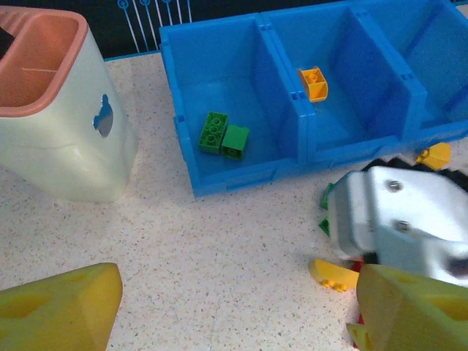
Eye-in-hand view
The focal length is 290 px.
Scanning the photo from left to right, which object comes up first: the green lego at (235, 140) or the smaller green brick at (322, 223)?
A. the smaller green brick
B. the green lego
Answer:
B. the green lego
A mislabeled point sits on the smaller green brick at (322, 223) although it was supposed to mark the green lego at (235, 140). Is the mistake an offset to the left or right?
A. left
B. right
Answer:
B. right
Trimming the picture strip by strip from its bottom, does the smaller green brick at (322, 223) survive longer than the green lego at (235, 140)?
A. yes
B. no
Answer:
B. no
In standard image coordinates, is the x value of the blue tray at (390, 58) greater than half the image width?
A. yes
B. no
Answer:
A. yes
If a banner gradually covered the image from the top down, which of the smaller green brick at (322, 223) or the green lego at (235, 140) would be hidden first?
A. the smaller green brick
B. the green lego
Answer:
B. the green lego
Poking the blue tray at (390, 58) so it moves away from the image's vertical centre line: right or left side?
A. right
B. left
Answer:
B. left
